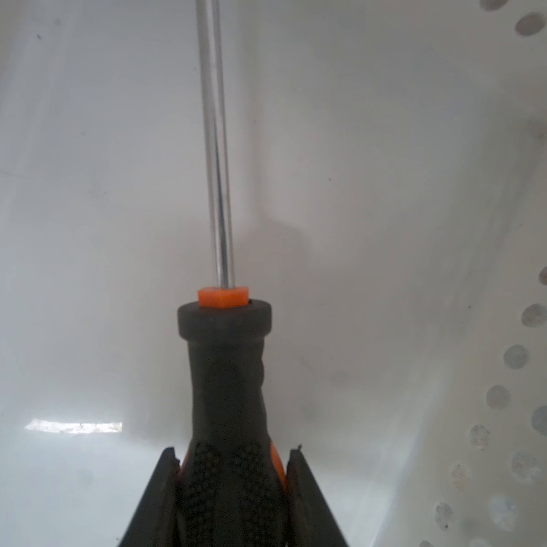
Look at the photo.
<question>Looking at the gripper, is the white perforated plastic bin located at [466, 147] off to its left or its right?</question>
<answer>right</answer>
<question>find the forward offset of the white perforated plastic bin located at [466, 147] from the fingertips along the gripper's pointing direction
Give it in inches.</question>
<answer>2.4 inches</answer>
